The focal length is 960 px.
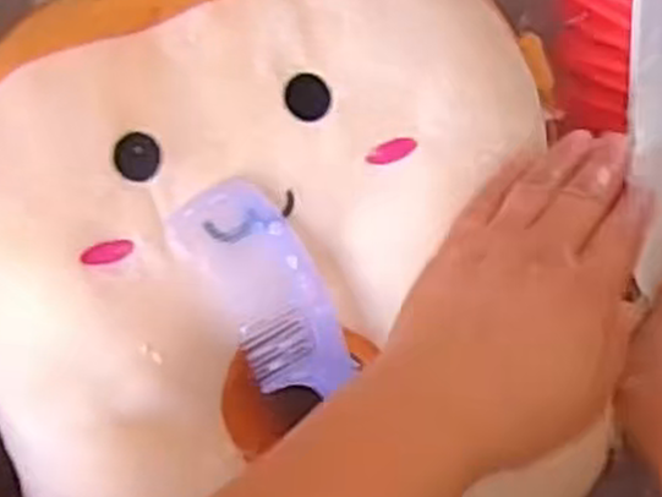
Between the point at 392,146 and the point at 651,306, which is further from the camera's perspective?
the point at 651,306

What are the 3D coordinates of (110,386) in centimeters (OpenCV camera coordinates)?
(-8.9, 5.6, 40.1)

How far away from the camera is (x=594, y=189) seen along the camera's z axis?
1.218ft

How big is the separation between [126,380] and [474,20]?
208 millimetres

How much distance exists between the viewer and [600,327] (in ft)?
1.107

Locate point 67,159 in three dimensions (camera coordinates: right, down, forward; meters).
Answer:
(-0.101, -0.035, 0.384)

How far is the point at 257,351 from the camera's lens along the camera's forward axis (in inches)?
16.05

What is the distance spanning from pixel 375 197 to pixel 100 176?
0.357 ft

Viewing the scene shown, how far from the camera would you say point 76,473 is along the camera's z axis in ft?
1.328

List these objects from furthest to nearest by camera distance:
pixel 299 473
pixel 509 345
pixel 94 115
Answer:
pixel 94 115 → pixel 509 345 → pixel 299 473

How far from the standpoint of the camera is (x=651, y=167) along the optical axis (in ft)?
1.540

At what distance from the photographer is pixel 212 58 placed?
392 millimetres

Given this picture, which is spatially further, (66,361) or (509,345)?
(66,361)

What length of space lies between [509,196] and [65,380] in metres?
0.192

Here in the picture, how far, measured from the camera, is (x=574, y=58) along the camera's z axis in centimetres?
47.6

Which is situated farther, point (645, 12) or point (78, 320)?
point (645, 12)

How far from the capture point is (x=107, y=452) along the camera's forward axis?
40.5cm

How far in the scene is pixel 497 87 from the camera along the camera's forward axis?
0.399 meters

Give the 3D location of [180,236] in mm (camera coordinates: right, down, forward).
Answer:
(-60, -5, 395)

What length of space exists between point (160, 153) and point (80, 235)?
0.045 meters

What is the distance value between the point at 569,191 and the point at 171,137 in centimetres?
16.0

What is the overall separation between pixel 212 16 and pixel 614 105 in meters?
0.202

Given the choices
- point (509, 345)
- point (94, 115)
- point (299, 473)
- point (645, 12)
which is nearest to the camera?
point (299, 473)
